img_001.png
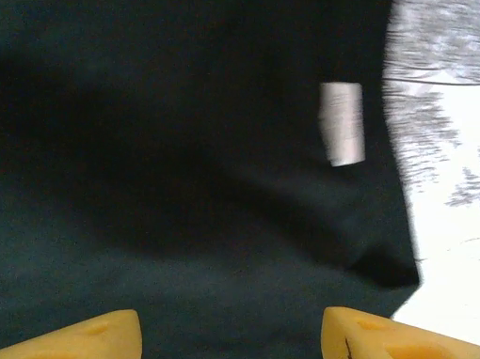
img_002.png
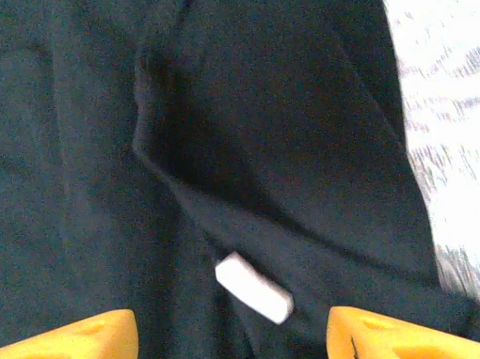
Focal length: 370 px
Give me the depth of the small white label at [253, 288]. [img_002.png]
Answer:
Approximately 155mm.
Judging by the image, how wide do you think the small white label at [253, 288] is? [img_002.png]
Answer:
Around 15mm across.
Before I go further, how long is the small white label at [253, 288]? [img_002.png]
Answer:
37mm, roughly.
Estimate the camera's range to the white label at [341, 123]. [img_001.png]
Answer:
The camera is 165mm from the white label at [341, 123].
